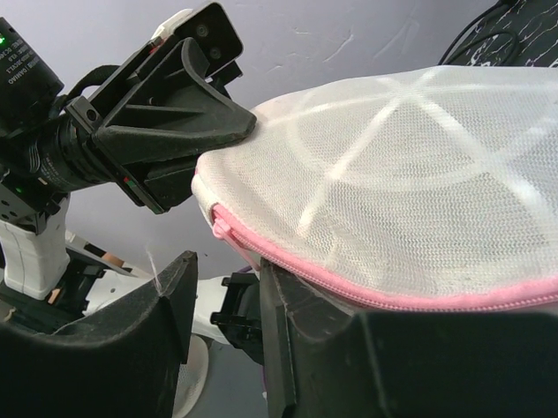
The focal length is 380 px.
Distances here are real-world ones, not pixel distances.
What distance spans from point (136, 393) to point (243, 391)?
1.874ft

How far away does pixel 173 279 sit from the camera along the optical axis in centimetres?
10.5

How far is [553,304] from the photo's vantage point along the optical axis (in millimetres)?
96

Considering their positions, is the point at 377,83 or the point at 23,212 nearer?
the point at 377,83

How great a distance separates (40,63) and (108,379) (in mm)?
251

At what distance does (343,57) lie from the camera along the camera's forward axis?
618 mm

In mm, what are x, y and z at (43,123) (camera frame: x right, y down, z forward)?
(-162, -59, 249)

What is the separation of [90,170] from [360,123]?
0.187 meters

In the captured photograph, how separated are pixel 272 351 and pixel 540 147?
0.094 metres

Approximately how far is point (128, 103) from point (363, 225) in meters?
0.143

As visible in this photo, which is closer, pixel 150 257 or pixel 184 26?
pixel 184 26

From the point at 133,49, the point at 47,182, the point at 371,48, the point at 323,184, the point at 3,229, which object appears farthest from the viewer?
the point at 371,48

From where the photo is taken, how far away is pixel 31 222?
309mm

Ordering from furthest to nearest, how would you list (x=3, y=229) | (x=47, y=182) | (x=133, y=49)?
(x=133, y=49), (x=3, y=229), (x=47, y=182)

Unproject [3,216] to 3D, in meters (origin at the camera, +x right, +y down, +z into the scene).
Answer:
(-0.236, 0.006, 0.307)

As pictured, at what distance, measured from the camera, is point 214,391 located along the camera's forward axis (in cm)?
65.1

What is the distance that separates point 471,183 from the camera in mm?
114

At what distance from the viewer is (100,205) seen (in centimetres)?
67.4

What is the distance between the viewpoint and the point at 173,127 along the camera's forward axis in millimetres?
188

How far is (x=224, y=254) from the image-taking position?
0.753 metres

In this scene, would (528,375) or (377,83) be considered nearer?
(528,375)

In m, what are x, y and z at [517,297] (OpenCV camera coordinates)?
(0.056, 0.021, 0.094)

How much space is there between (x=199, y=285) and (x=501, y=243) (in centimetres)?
38.4
